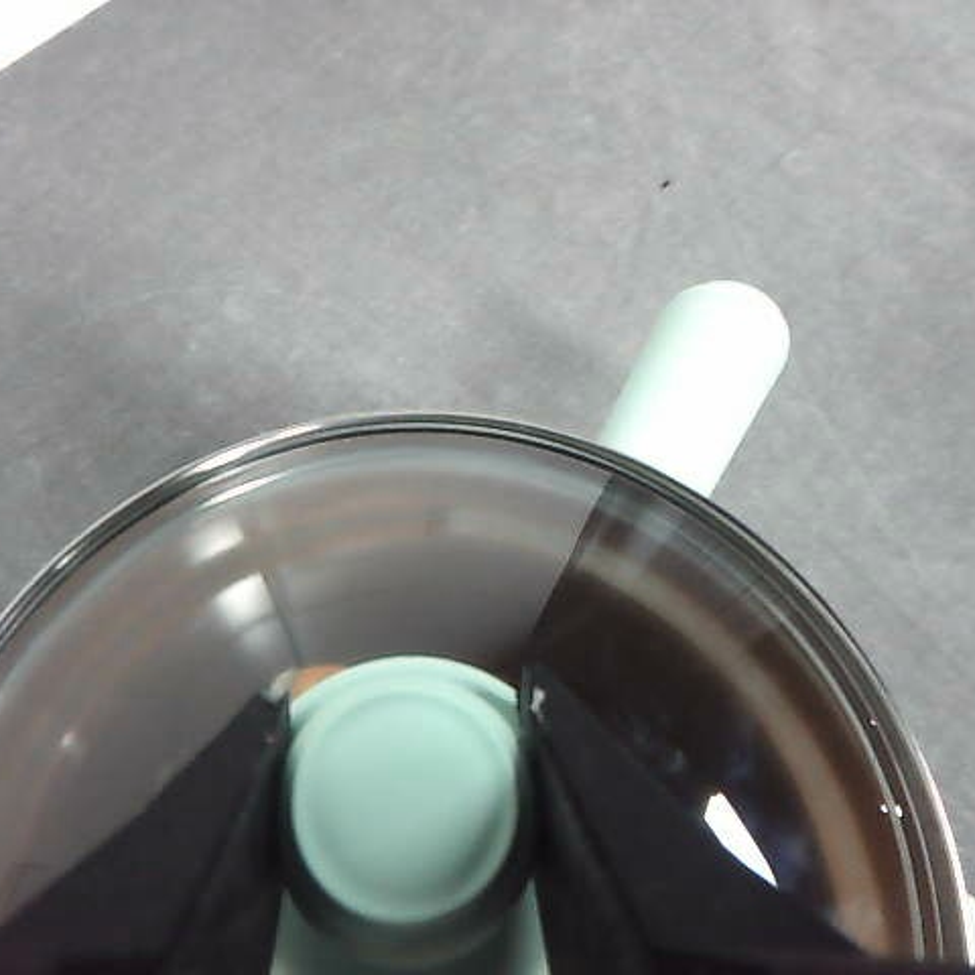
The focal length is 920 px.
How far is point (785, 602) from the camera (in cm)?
15.5
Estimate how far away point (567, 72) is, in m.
0.426
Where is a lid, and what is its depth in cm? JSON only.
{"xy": [492, 547], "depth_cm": 17.1}
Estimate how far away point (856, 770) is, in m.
0.147
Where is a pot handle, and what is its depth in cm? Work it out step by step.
Position in the image: (703, 374)
Edge pixels: (644, 349), (758, 408)
Span in the image = √((758 - 644)² + (408 - 349)²) = 128 px
Actual span ≈ 3.1 cm
Depth = focal length × actual span / span in the image = 920 × 3.1 / 128 = 22.3 cm
